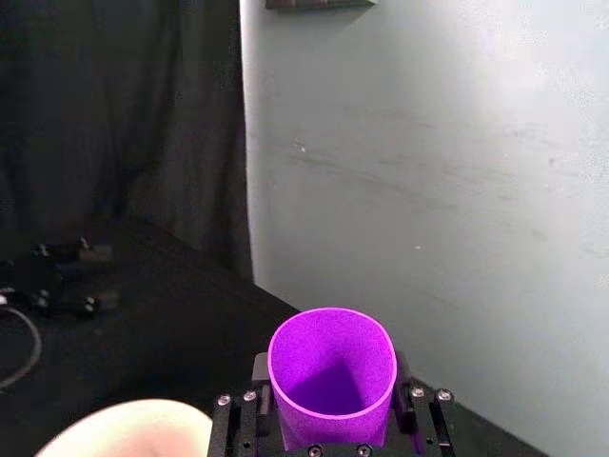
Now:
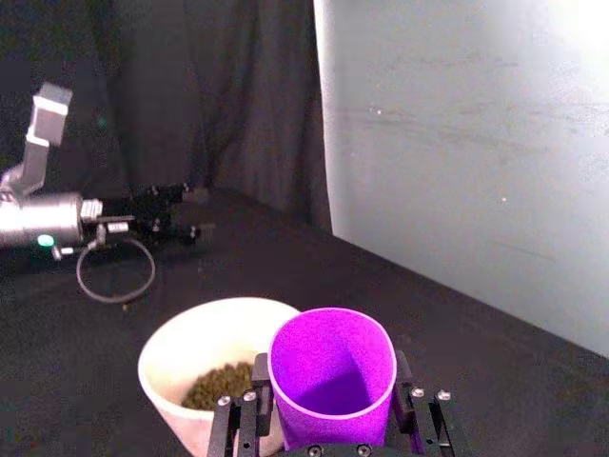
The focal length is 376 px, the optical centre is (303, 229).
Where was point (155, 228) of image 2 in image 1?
[42, 302]
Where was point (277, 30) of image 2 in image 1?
[200, 54]
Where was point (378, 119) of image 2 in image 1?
[302, 156]
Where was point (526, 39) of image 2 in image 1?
[442, 104]
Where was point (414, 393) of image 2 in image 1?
on the gripper
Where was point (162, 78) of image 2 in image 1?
[63, 95]
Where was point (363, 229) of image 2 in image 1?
[284, 263]
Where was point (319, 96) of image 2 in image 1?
[243, 127]
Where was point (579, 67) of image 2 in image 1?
[485, 137]
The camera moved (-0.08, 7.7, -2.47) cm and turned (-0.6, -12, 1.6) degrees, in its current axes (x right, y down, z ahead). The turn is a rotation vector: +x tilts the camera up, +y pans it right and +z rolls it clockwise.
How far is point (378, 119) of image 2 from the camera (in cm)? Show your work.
Match in image 1: (302, 156)
Lens distortion: small
Without the rotation = (302, 156) rotated by (0.6, 12, -1.6) degrees = (380, 149)
Disparity in y = 149 − 119 = 30 px
Pixels from centre = 149 − 229 = -80 px
Depth = (focal length × move down − pixels from centre × move ahead) ÷ disparity = (376 × 7.7 − (-80) × (-2.47)) ÷ 30 = (2895.2 − 197.6) ÷ 30 = 2697.6 ÷ 30 = 89.9 cm
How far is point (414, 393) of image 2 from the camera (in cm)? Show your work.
Match in image 1: it moves with the camera, so can't triangulate
Depth by eye ≈ 13.6 cm
